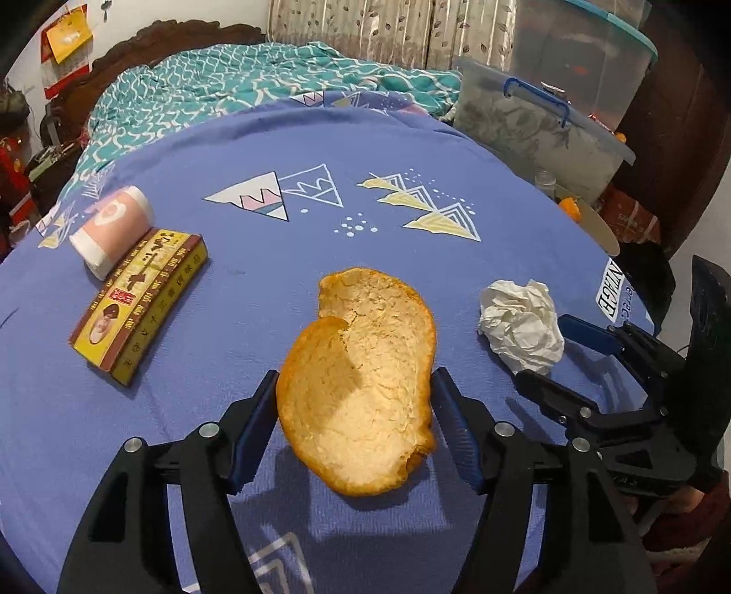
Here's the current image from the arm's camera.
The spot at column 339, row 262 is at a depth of 0.212 m.
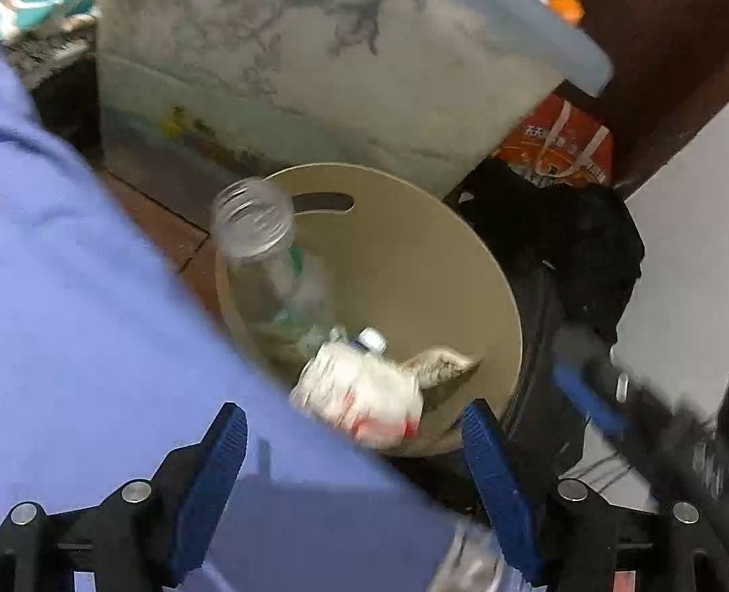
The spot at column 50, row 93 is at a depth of 0.312 m.
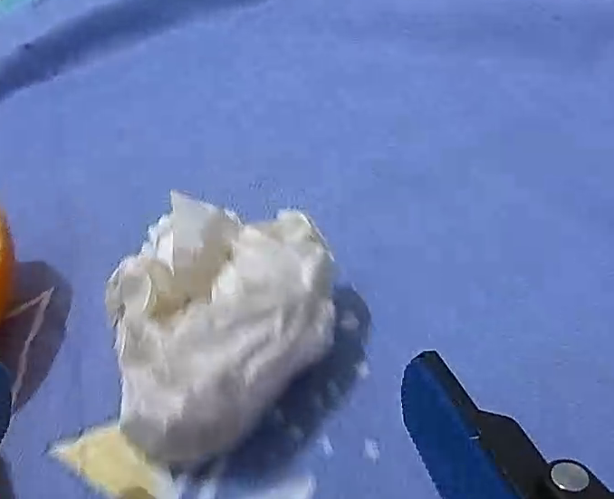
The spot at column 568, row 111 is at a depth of 0.179 m.
